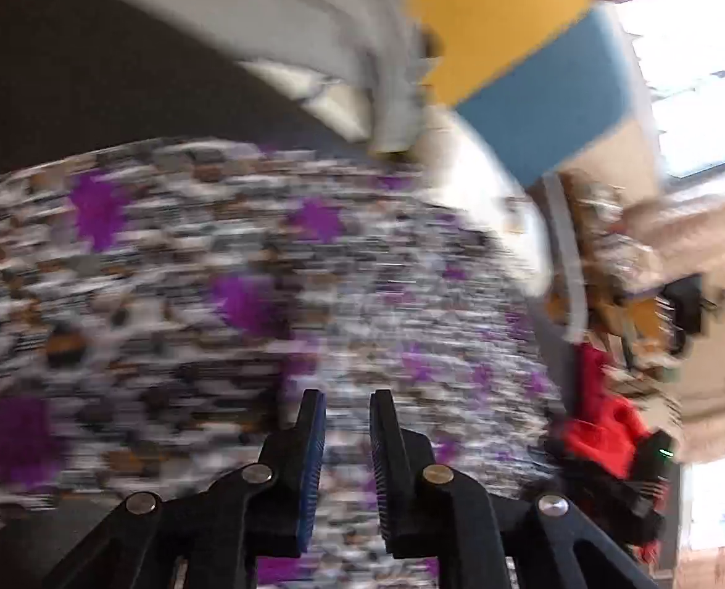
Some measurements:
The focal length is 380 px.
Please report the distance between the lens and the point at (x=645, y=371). I'd estimate 2.328 m.
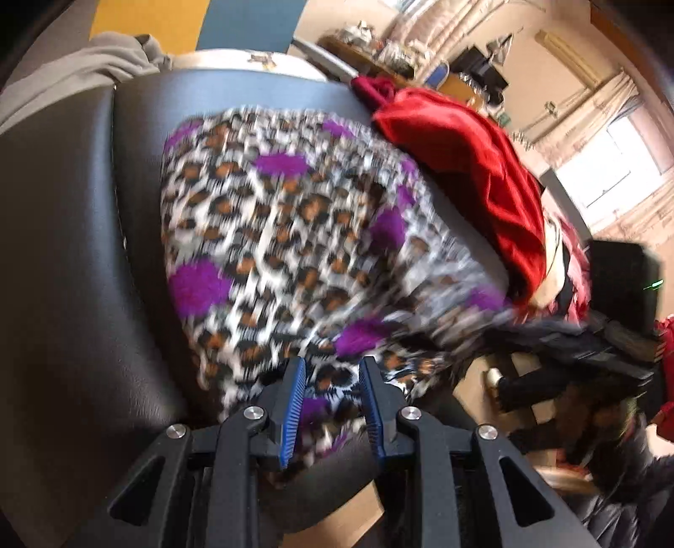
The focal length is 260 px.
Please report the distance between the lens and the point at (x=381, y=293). I'd estimate 0.164 m.
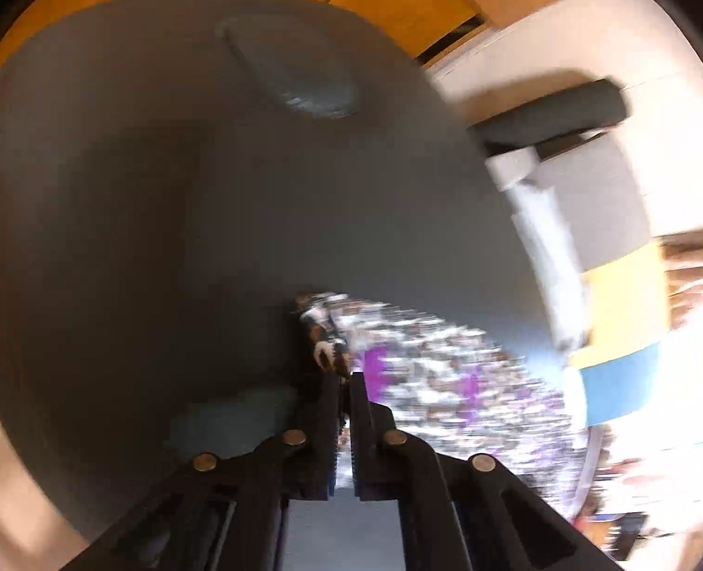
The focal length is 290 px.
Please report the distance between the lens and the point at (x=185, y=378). I'd estimate 0.119 m.
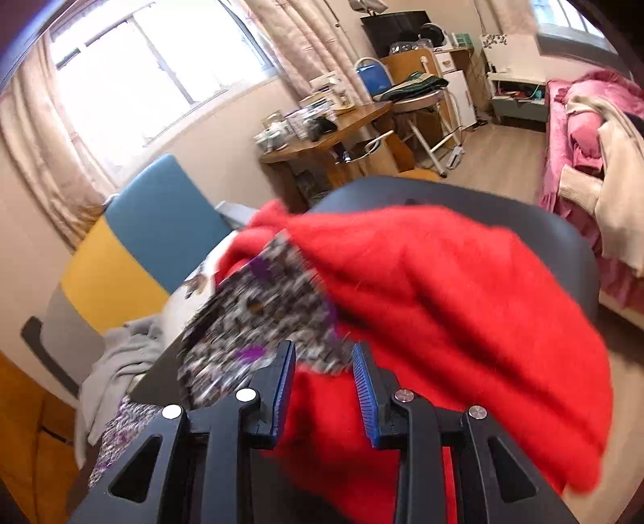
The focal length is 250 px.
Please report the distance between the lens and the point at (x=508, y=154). I'd estimate 1.095 m.
